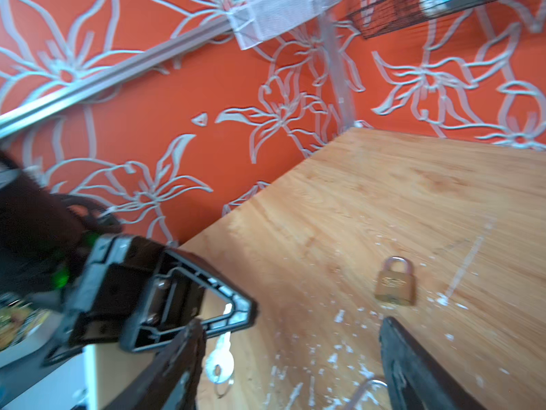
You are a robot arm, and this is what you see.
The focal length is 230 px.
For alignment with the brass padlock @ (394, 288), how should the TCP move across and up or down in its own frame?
5.9 in right / 6.6 in down
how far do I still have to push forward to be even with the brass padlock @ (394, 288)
6.9 in
